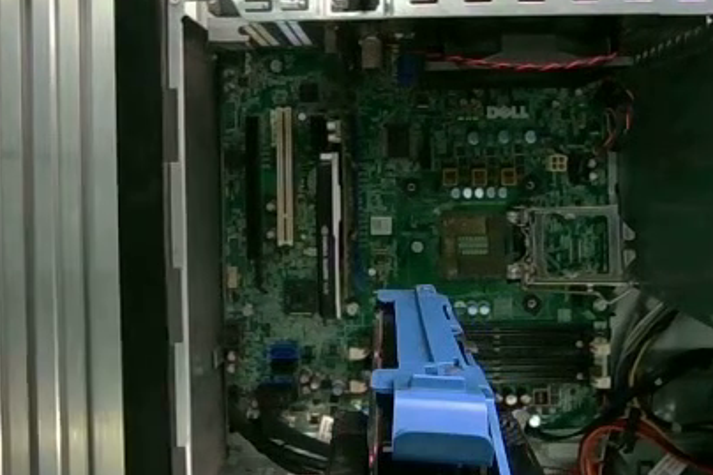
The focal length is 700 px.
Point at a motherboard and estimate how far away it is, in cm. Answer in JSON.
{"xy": [376, 173], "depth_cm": 44.3}
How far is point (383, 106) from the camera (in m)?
0.443
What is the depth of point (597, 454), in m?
0.423
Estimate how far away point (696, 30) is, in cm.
32.6
